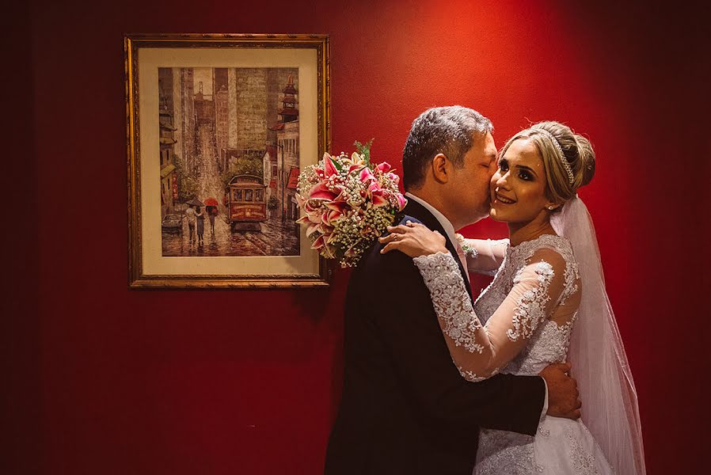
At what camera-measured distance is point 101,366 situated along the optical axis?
107 inches

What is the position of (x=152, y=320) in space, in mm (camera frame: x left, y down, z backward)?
(938, 382, -2711)

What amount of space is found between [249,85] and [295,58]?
9.5 inches

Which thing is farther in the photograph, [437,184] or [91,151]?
[91,151]

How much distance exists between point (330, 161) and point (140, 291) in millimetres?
1143

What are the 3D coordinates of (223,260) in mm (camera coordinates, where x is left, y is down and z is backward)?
(600, 103, -2674)

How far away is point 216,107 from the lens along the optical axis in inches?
104

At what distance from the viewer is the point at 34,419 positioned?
271 centimetres

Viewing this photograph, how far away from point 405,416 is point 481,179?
886 millimetres

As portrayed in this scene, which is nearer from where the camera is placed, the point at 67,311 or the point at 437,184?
the point at 437,184

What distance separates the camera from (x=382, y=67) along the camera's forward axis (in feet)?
8.73

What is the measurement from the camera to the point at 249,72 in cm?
262

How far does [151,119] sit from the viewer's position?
262 centimetres

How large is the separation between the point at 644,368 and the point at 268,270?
1821 millimetres

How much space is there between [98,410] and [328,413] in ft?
3.50

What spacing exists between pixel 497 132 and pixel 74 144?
6.31 feet

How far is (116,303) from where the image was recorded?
2.71 metres

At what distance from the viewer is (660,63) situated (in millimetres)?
2688

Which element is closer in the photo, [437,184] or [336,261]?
[437,184]

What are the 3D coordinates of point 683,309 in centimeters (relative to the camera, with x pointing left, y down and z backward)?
(-154, 34, -275)

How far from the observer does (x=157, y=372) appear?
2.73 meters
